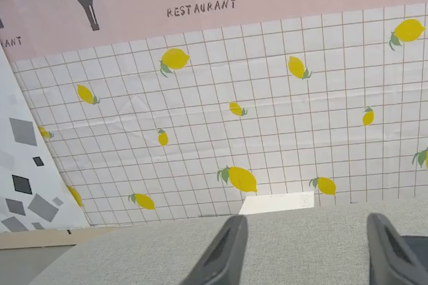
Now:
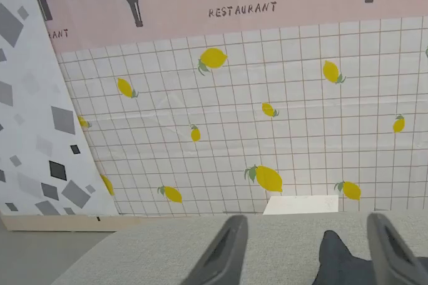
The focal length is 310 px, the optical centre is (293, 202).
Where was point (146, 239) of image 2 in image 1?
[107, 250]
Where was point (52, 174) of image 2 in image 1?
[16, 188]
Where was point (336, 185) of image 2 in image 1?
[310, 181]
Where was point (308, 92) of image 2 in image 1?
[275, 89]
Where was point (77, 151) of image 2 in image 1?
[40, 163]
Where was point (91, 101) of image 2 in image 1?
[51, 110]
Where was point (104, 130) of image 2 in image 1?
[67, 139]
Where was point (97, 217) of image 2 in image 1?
[67, 230]
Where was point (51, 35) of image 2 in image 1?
[3, 43]
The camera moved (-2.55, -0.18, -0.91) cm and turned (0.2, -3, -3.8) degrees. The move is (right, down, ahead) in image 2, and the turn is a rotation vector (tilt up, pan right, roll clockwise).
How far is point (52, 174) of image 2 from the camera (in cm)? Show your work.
In image 1: (16, 188)
Lens distortion: too large to triangulate
Estimated depth ~ 108.8 cm
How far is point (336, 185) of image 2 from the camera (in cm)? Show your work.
In image 1: (310, 181)
Lens distortion: small
With the camera's turn undone = (310, 181) rotated by (-0.2, 3, 3.8) degrees = (328, 184)
Shift in x = 328 - 336 = -8 px, too small to triangulate
Estimated depth ~ 97.4 cm
